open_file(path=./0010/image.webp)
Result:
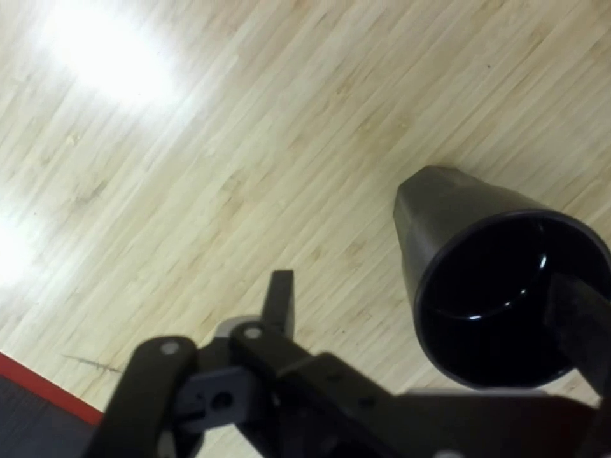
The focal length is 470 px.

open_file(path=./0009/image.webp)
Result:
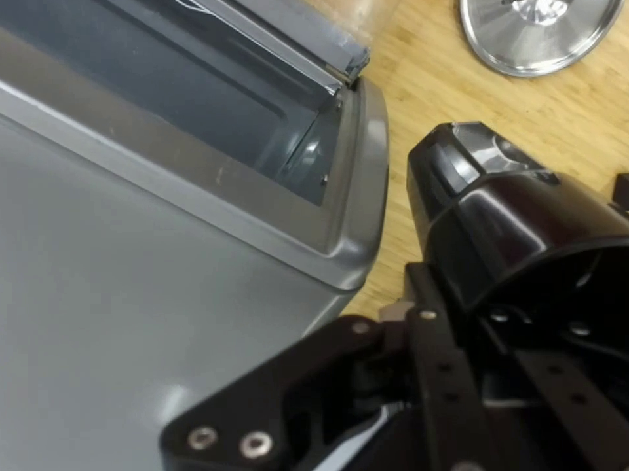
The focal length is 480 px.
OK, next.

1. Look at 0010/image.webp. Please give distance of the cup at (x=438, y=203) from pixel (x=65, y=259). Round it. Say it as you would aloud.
twenty-five centimetres
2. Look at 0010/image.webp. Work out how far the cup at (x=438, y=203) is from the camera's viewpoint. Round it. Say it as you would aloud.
twenty-one centimetres
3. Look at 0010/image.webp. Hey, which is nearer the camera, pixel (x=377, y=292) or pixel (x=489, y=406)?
pixel (x=489, y=406)
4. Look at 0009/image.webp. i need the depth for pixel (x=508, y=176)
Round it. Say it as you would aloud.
fifteen centimetres
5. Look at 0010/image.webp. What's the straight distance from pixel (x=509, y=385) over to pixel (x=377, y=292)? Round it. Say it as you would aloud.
fourteen centimetres
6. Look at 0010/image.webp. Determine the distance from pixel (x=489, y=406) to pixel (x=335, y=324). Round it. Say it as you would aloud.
twenty-four centimetres
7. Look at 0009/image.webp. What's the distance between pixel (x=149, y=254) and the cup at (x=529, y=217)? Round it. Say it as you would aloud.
thirteen centimetres
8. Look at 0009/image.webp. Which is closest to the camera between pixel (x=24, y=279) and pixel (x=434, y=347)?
pixel (x=434, y=347)
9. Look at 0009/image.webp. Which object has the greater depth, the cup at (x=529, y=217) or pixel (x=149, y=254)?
pixel (x=149, y=254)
